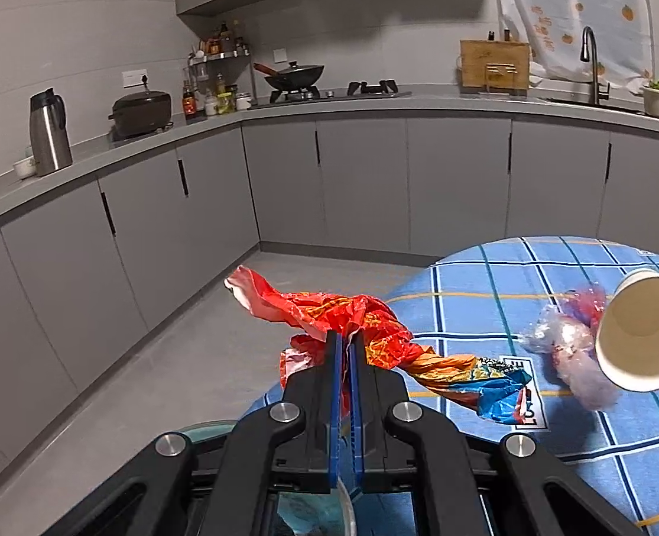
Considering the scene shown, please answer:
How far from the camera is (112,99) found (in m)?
1.507

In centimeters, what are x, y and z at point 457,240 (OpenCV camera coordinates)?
(57.2, -12.0, 155.9)

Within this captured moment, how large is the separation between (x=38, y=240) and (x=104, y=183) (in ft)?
1.038

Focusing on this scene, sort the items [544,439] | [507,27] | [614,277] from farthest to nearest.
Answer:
[507,27], [614,277], [544,439]

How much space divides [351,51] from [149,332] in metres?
1.787

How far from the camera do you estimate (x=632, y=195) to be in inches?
43.83

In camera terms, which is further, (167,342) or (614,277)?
(167,342)

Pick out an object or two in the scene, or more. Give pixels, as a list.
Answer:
- clear crumpled bag [573,352]

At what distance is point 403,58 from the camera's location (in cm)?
173.3

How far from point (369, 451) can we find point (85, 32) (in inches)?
81.01

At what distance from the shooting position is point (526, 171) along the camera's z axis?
128.5 centimetres

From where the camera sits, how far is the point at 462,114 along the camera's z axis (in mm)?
1282

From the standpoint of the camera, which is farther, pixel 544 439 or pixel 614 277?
pixel 614 277

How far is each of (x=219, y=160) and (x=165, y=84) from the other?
766 millimetres

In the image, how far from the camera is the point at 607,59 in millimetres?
1299

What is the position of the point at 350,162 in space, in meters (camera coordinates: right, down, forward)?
(0.091, -0.467, 1.579)

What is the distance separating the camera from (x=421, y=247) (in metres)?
1.649

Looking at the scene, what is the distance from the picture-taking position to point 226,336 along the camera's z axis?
4.668 feet
